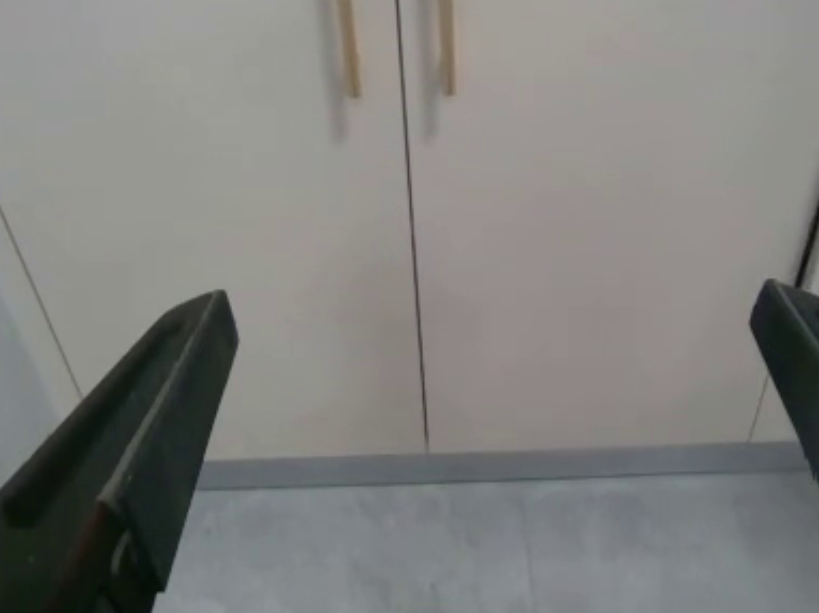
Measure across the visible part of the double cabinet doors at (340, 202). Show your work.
Physical size ≈ 82.2 cm
Edges: (1, 202), (815, 202)
Size in pixels = 815 − 1 = 814 px
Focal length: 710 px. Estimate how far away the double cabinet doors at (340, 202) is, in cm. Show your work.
Distance from the camera = focal length × physical size ÷ size in pixels = 710 × 82.2 ÷ 814 = 71.7 cm
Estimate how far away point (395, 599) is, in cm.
91.4
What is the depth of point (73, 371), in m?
0.82
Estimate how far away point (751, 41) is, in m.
0.63
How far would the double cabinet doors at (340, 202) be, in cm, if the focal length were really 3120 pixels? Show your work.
Distance from the camera = focal length × physical size ÷ size in pixels = 3120 × 82.2 ÷ 814 = 315.1 cm
